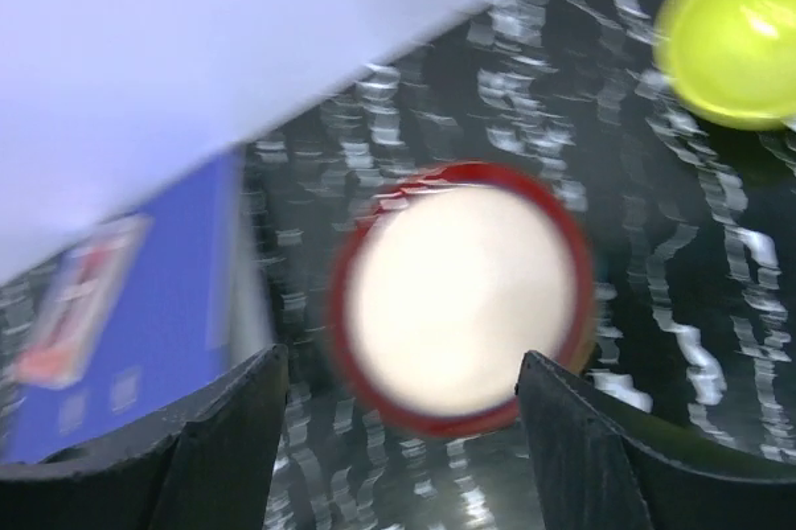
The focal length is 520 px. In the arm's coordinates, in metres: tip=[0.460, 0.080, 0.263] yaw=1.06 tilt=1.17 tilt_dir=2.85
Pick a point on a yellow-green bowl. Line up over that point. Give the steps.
Yellow-green bowl: at (743, 45)
Where the gripper would land: (568, 396)
Error right in the picture: about 0.134 m
Error up in the picture: about 0.215 m
Picture right, in the arm's axes = (cos(yaw), sin(yaw)) = (cos(1.06), sin(1.06)) = (0.489, 0.872)
Picture up, in the arm's axes = (-sin(yaw), cos(yaw)) = (-0.872, 0.489)
Move = error right * picture right + error up * picture up = 0.134 * (0.489, 0.872) + 0.215 * (-0.872, 0.489) = (-0.122, 0.222) m
Goal = tip + move = (0.460, 0.080) + (-0.122, 0.222) = (0.338, 0.302) m
Distance to move = sqrt((-0.122)^2 + 0.222^2) = 0.253 m
Lined up to begin with (within 0.02 m)? 0.253 >= 0.02, so no
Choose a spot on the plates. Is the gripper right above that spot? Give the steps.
Plates: at (455, 296)
Where the gripper would land: (568, 396)
Error right in the picture: about -0.073 m
Error up in the picture: about 0.076 m
Picture right, in the arm's axes = (cos(yaw), sin(yaw)) = (cos(1.06), sin(1.06)) = (0.489, 0.872)
Picture up, in the arm's axes = (-sin(yaw), cos(yaw)) = (-0.872, 0.489)
Move = error right * picture right + error up * picture up = -0.073 * (0.489, 0.872) + 0.076 * (-0.872, 0.489) = (-0.102, -0.026) m
Goal = tip + move = (0.460, 0.080) + (-0.102, -0.026) = (0.358, 0.054) m
Distance to move = sqrt((-0.102)^2 + (-0.026)^2) = 0.105 m
Lined up (within 0.02 m)? 0.105 >= 0.02, so no
